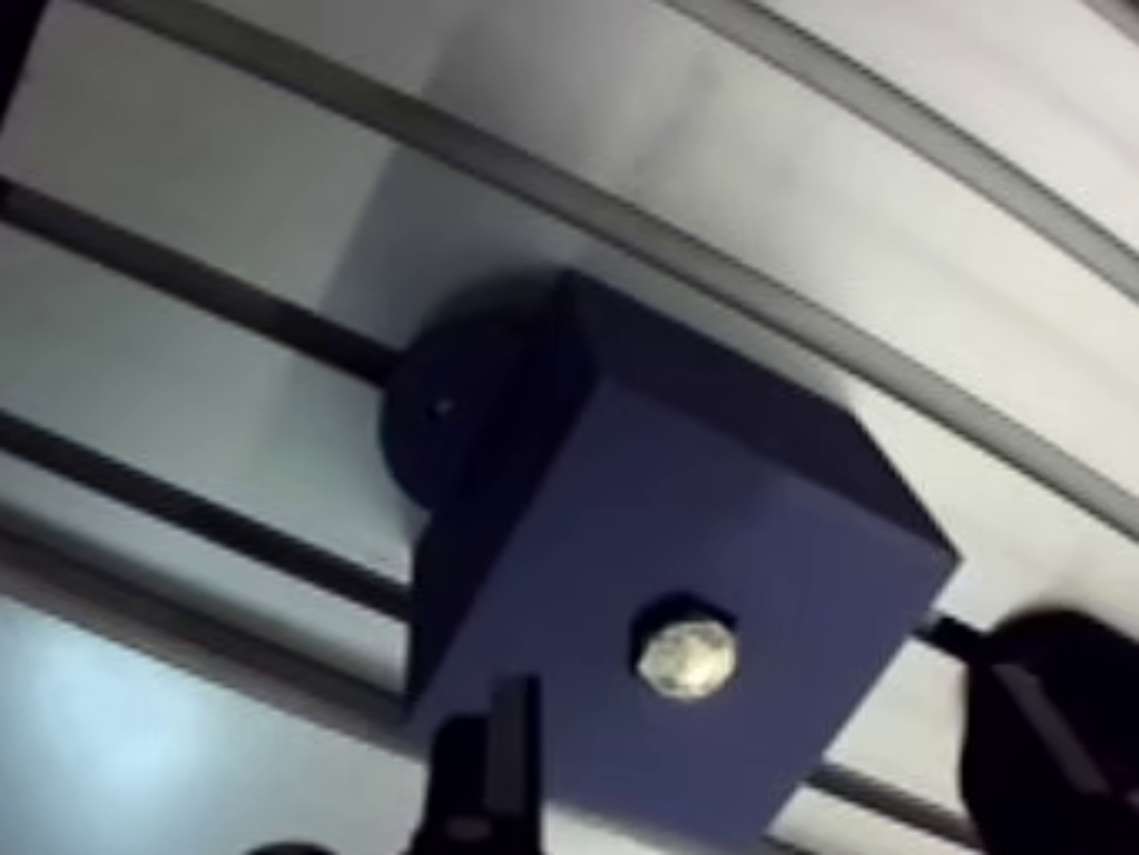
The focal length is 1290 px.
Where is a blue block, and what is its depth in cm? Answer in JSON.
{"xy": [646, 485], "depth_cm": 20.9}
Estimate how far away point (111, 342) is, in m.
0.26
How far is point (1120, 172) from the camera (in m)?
0.26
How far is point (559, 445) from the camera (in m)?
0.21
